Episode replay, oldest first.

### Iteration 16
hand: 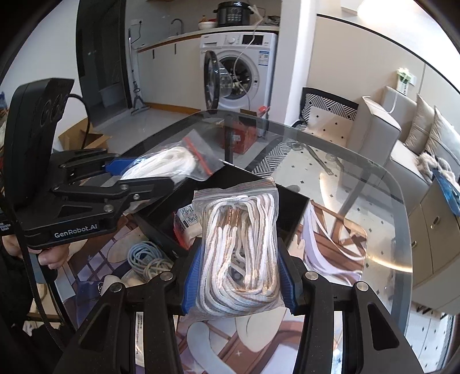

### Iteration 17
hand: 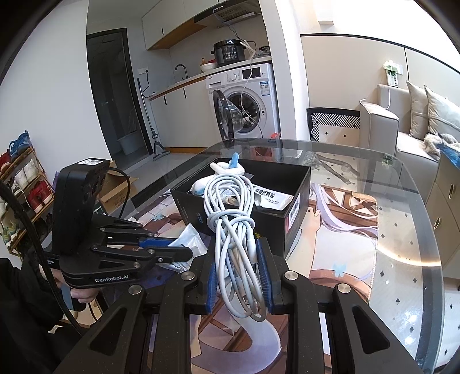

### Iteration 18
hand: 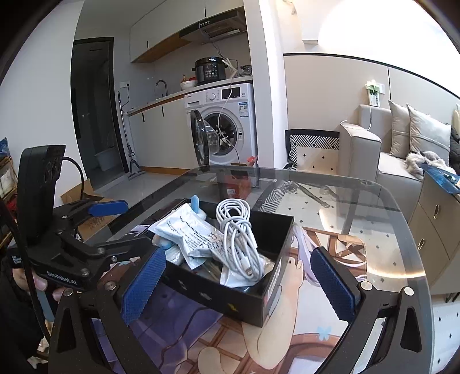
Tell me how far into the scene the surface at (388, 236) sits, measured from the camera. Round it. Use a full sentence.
From where the picture was taken, the surface at (388, 236) is about 25 cm away.
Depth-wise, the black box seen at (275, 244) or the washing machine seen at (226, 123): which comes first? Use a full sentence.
Depth-wise, of the black box seen at (275, 244) and the washing machine seen at (226, 123), the nearer is the black box.
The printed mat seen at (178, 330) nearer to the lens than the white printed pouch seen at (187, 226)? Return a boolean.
True
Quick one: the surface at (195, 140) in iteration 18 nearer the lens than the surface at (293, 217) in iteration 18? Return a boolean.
False
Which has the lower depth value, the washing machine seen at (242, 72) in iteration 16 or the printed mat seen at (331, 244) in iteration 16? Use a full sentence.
Between the printed mat seen at (331, 244) in iteration 16 and the washing machine seen at (242, 72) in iteration 16, the nearer to the camera turns out to be the printed mat.
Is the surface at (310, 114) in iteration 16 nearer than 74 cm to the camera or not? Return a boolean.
False
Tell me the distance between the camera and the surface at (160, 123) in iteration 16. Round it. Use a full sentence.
The depth of the surface at (160, 123) in iteration 16 is 152 cm.
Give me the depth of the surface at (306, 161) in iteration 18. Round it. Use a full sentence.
Relative to the camera, the surface at (306, 161) in iteration 18 sits at a depth of 166 cm.
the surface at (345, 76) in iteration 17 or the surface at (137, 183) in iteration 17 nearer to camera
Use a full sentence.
In the comparison between the surface at (345, 76) in iteration 17 and the surface at (137, 183) in iteration 17, the closer to the camera is the surface at (345, 76) in iteration 17.
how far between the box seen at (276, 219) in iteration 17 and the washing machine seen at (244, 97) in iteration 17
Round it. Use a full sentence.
The real-world distance between the box seen at (276, 219) in iteration 17 and the washing machine seen at (244, 97) in iteration 17 is approximately 132 cm.
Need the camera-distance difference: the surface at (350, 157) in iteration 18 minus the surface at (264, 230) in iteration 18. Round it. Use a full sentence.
The depth of the surface at (350, 157) in iteration 18 exceeds that of the surface at (264, 230) in iteration 18 by 58 cm.
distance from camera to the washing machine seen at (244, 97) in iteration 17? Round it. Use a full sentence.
The depth of the washing machine seen at (244, 97) in iteration 17 is 121 cm.
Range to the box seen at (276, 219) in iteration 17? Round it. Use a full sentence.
The depth of the box seen at (276, 219) in iteration 17 is 17 cm.
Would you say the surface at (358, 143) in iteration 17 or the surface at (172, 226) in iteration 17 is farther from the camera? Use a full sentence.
Of the pair the surface at (358, 143) in iteration 17 and the surface at (172, 226) in iteration 17, the one farther out is the surface at (358, 143) in iteration 17.
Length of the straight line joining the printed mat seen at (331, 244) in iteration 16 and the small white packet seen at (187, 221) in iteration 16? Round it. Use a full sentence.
distance from the printed mat seen at (331, 244) in iteration 16 to the small white packet seen at (187, 221) in iteration 16 is roughly 20 cm
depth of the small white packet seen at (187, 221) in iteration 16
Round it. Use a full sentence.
The small white packet seen at (187, 221) in iteration 16 sits 21 cm from the camera.
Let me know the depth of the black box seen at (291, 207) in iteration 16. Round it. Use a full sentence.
The range from the camera to the black box seen at (291, 207) in iteration 16 is 20 cm.
